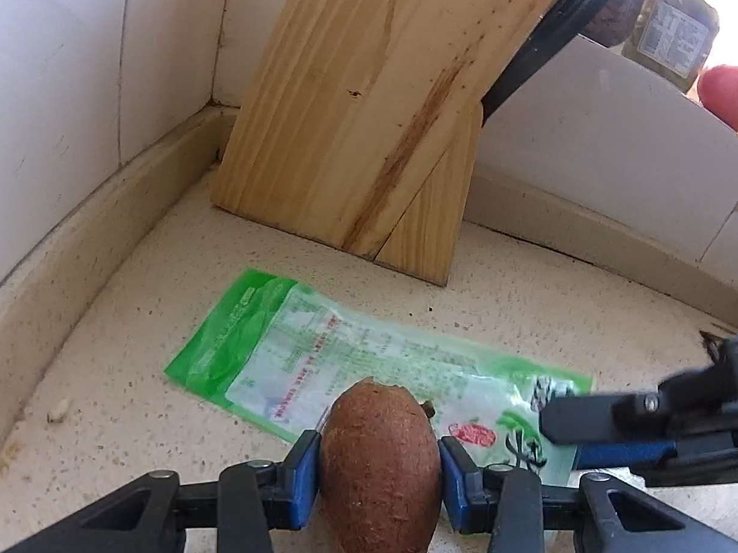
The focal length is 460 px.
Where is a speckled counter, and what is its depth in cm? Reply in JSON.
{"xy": [103, 404], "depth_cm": 15.5}
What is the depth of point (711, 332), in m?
0.35
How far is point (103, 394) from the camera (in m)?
0.16
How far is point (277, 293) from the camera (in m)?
0.22
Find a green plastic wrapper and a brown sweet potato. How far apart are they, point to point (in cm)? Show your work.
Green plastic wrapper: at (314, 353), depth ≈ 20.3 cm
Brown sweet potato: at (380, 474), depth ≈ 11.6 cm
Gap in the image plane ≈ 4.2 cm
Depth gap = 20.3 - 11.6 = 8.7 cm
Distance = √(gap in the image plane² + depth gap²) = √(4.2² + 8.7²) = 9.7 cm
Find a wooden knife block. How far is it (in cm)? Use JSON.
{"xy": [375, 101], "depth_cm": 20.0}
